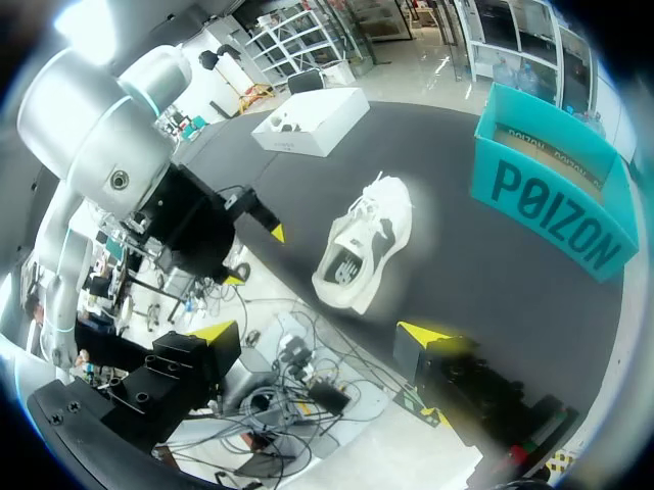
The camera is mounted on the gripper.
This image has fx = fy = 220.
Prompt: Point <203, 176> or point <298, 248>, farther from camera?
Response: Point <203, 176>.

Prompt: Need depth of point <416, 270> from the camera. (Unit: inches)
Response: 14.3 inches.

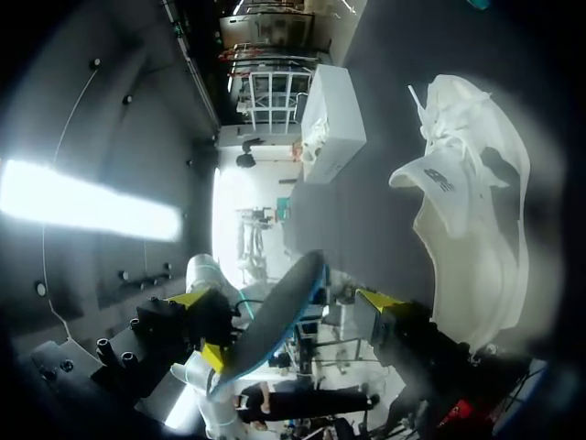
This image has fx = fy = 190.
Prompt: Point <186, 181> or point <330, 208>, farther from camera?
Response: Point <186, 181>.

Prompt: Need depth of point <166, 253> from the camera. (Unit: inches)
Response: 124.1 inches.

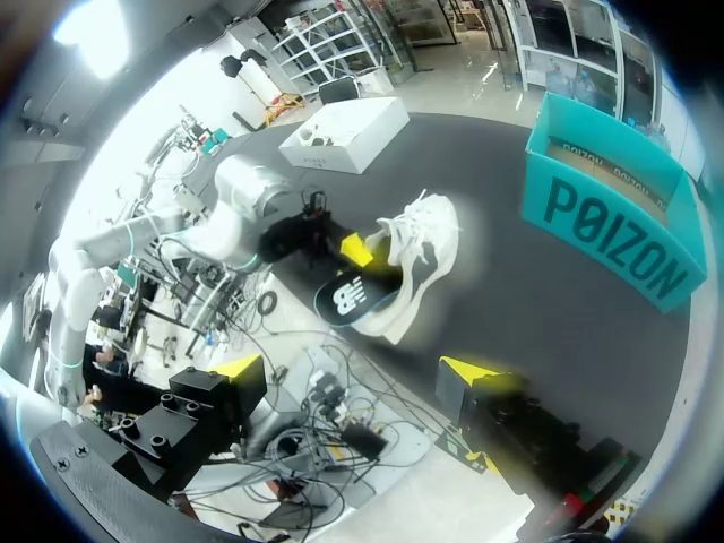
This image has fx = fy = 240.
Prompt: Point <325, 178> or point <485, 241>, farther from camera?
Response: Point <325, 178>.

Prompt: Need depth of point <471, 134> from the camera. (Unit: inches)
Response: 20.2 inches.

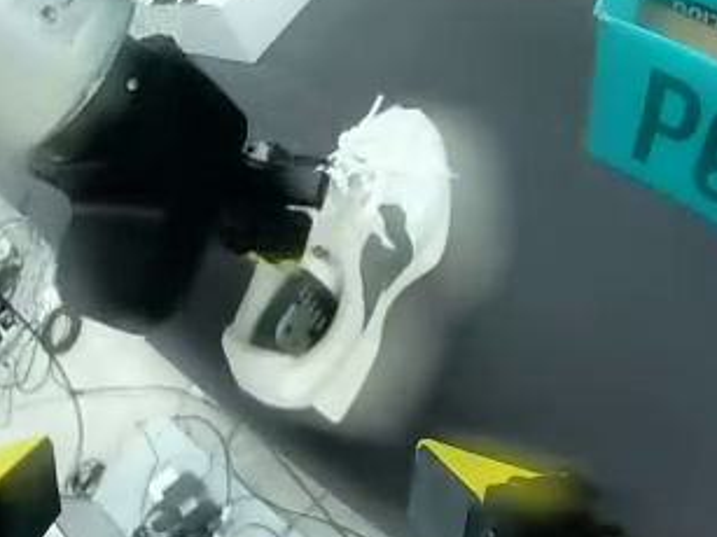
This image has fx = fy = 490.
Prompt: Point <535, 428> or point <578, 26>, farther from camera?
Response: Point <578, 26>.

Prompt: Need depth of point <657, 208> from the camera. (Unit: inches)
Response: 15.2 inches.

